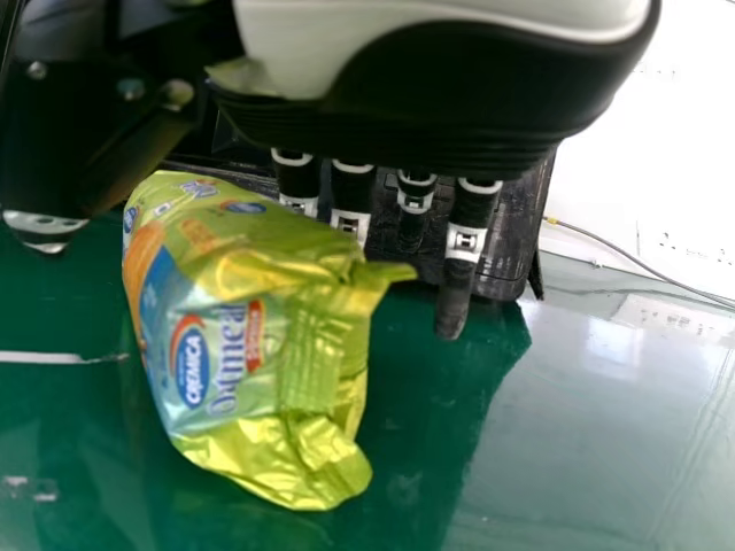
**Question:** What's the distance from my viewpoint to the point at (x=337, y=466)?
[1] 13.3cm
[2] 7.4cm
**Answer:** 2

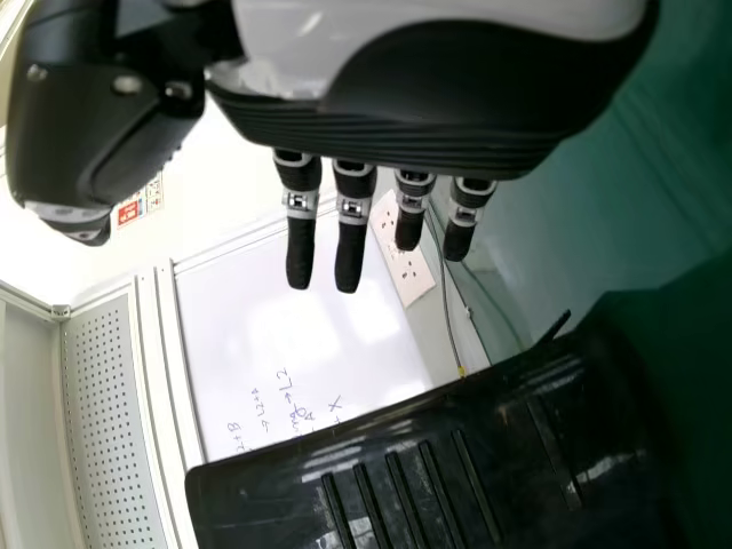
**Question:** What's the distance from my viewpoint to the point at (x=257, y=387)?
[1] 39.6cm
[2] 110.1cm
[3] 78.3cm
[4] 55.7cm
**Answer:** 3

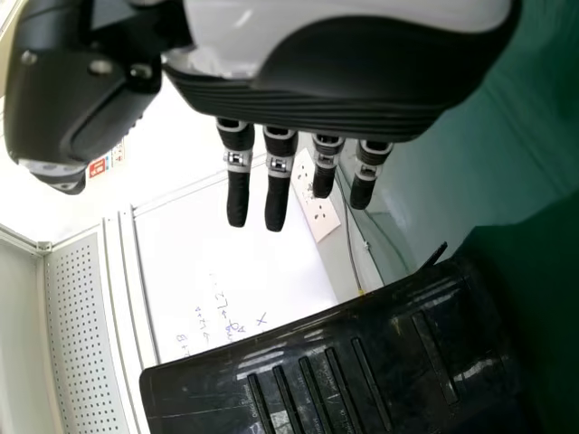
**Question:** What's the distance from my viewpoint to the point at (x=368, y=243)?
[1] 165.4cm
[2] 77.5cm
**Answer:** 2

